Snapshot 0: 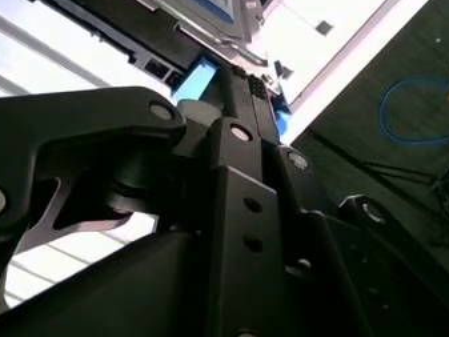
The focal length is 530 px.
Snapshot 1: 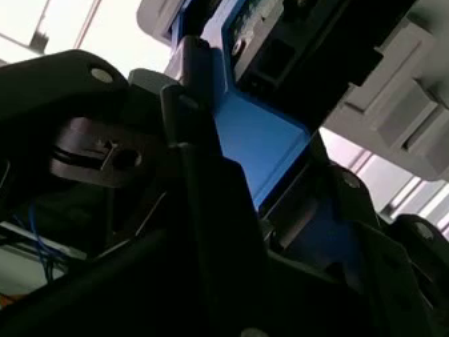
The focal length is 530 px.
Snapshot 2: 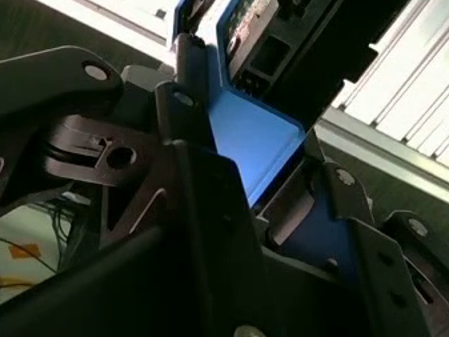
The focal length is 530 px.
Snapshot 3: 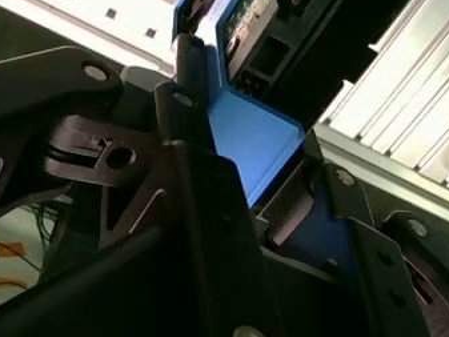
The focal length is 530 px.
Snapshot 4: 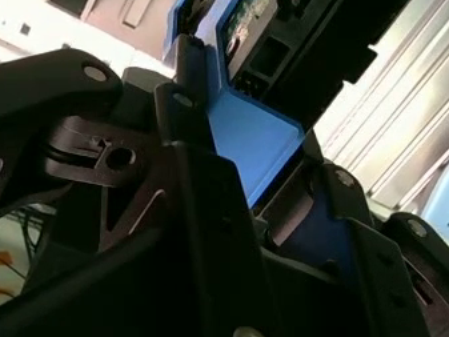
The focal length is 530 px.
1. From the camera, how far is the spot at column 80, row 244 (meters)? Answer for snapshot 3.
1.215 metres
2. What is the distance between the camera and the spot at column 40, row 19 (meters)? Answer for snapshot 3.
0.462 metres
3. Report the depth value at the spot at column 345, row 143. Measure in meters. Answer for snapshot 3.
0.555 metres
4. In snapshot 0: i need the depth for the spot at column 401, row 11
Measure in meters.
0.335 metres
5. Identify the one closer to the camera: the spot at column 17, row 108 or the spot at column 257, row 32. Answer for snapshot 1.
The spot at column 17, row 108
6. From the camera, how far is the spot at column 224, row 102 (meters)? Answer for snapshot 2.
0.133 metres
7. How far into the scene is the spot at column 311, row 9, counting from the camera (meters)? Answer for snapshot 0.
0.334 metres
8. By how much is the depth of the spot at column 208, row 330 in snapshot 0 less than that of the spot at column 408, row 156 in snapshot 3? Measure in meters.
0.501 metres
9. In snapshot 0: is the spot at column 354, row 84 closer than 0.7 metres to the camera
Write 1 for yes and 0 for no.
0
